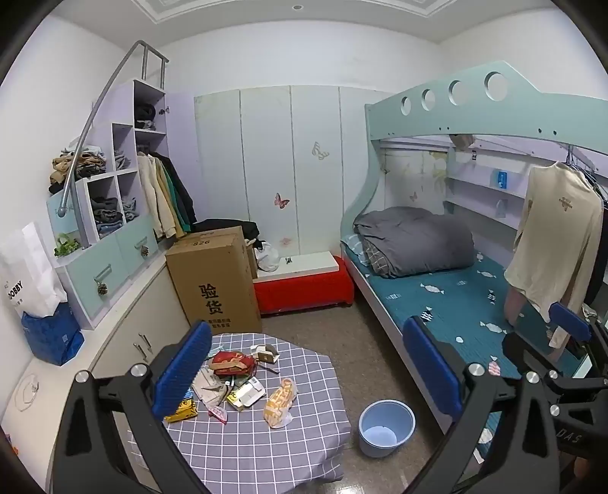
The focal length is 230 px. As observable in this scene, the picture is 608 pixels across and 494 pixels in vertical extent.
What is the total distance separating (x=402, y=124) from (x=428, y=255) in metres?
0.86

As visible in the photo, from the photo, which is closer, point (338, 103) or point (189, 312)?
point (189, 312)

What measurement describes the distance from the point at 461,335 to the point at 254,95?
2075mm

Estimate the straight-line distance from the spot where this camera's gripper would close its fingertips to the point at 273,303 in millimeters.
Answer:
1695

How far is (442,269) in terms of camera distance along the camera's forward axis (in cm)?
147.4

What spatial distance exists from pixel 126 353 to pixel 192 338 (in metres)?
0.97

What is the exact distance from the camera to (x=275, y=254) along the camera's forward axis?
1855mm

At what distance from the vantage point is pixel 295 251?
79.88 inches

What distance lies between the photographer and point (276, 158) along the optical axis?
170.3 cm

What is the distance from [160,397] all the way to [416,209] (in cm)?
217.6

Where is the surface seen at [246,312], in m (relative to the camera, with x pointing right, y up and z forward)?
(-0.368, -0.367, 1.391)

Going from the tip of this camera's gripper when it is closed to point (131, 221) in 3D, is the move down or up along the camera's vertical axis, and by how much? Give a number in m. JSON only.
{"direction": "up", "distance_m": 0.205}

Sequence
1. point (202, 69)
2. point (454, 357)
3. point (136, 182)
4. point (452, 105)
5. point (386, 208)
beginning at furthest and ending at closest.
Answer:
point (386, 208) > point (202, 69) > point (136, 182) > point (452, 105) > point (454, 357)

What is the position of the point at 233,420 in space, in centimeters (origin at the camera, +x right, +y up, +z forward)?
(-17.4, -39.9, 43.4)

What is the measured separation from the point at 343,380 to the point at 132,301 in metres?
1.22

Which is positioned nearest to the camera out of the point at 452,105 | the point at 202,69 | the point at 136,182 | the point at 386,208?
the point at 452,105

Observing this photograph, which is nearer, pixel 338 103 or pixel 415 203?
pixel 338 103

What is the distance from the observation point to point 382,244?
150.4 centimetres

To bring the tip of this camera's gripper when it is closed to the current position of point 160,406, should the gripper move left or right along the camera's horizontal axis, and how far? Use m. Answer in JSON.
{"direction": "left", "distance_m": 0.053}

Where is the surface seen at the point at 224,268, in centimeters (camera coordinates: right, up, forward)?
(-45.0, -7.8, 123.4)

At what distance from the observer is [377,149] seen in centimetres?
173.7

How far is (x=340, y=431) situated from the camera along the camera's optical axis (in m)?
0.41

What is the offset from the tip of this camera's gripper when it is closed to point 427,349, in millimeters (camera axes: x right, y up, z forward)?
(53, -7, -45)

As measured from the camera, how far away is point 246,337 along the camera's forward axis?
0.72m

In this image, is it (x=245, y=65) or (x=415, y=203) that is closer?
(x=245, y=65)

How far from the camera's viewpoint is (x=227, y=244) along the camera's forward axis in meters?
1.19

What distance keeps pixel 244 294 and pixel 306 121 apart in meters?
1.35
